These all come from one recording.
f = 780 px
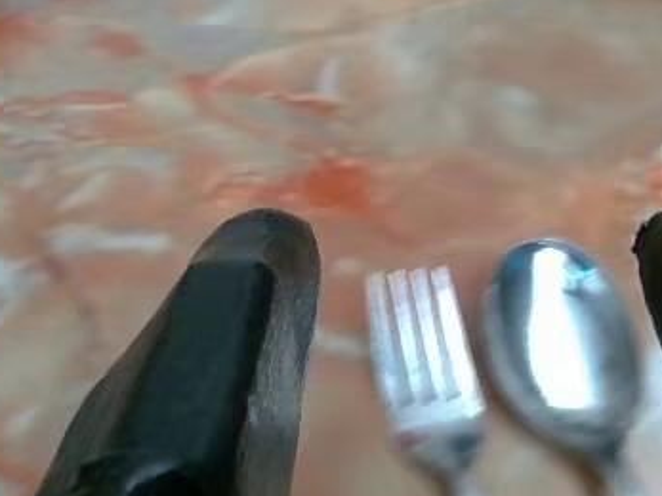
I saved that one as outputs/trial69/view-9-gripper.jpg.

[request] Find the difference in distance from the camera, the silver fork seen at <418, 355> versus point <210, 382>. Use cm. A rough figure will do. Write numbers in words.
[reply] thirteen centimetres
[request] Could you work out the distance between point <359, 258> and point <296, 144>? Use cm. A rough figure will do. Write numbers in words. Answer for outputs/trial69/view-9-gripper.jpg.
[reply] six centimetres
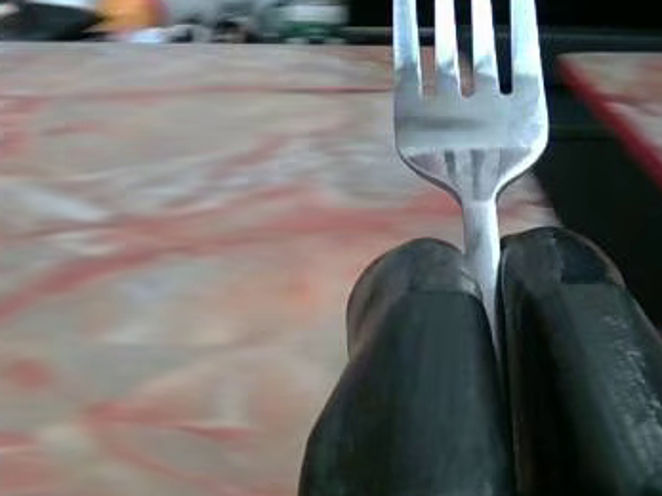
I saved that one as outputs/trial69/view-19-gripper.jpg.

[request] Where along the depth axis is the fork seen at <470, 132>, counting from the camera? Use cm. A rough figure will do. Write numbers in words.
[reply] twelve centimetres
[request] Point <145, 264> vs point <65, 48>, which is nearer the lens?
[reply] point <145, 264>
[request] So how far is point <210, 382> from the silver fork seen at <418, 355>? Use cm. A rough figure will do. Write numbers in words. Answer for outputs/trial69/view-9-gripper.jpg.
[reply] fourteen centimetres
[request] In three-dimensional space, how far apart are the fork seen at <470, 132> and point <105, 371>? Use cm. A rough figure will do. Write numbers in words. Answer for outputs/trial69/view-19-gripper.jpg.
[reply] twenty-five centimetres
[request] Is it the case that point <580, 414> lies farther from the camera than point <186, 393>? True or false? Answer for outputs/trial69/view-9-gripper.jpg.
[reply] true
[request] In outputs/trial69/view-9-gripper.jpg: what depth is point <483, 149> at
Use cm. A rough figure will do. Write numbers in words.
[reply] twenty-six centimetres
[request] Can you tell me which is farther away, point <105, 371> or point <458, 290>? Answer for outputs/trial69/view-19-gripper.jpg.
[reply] point <105, 371>
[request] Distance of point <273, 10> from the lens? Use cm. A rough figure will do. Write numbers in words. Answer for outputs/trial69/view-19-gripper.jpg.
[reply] ninety-six centimetres
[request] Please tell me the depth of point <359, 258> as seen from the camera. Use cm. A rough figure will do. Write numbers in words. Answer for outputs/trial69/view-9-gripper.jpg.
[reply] twenty-two centimetres
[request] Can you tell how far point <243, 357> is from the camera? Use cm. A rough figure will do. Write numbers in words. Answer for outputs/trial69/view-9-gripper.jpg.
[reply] seven centimetres
